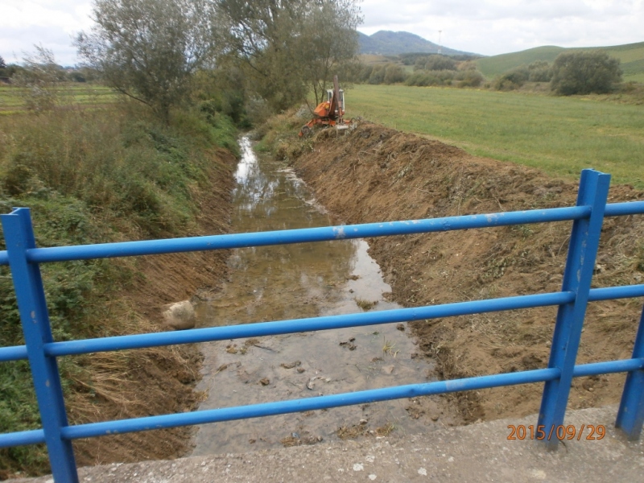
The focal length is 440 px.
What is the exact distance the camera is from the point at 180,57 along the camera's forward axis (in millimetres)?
16141

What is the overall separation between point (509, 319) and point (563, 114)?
22.6 meters

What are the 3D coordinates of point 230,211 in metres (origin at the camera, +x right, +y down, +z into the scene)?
(-2.87, -0.95, 13.95)

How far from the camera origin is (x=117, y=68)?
15367mm

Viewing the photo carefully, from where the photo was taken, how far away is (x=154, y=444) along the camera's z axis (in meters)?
4.44

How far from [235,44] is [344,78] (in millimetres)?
10671

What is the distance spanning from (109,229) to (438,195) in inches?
264

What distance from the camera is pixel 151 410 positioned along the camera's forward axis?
4.92m

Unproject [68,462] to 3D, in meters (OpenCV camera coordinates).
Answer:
(-1.11, 0.97, 1.94)

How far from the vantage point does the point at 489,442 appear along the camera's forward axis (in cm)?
227

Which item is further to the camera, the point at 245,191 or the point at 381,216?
the point at 245,191

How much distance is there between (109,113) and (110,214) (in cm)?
766

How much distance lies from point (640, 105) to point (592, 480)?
115 feet

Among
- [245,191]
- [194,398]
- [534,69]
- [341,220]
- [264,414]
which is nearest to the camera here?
[264,414]

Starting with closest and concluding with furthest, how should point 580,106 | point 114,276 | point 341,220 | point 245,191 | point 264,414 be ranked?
point 264,414 → point 114,276 → point 341,220 → point 245,191 → point 580,106

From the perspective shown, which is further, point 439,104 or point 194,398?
point 439,104

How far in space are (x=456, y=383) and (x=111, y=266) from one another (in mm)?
5775

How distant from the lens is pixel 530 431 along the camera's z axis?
7.62 feet

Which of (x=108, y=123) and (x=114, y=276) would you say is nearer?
(x=114, y=276)

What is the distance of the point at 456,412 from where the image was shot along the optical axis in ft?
16.7

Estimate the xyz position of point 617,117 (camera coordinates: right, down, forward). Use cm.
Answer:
(1419, -593, 2128)

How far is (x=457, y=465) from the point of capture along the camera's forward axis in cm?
214

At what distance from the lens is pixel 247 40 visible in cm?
3209
